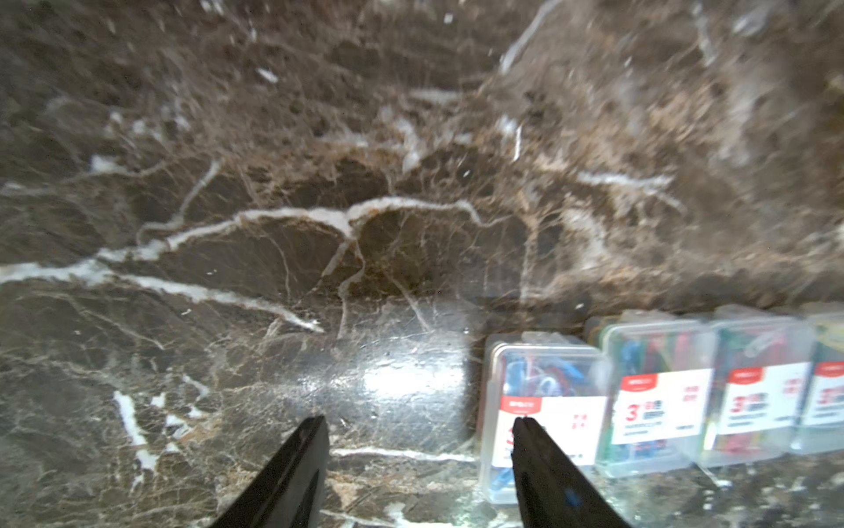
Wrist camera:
Seen from the camera, the box at 763,361 lies at a depth of 13.6 cm.
Relative to my fingers, the box at 763,361 is on my right.
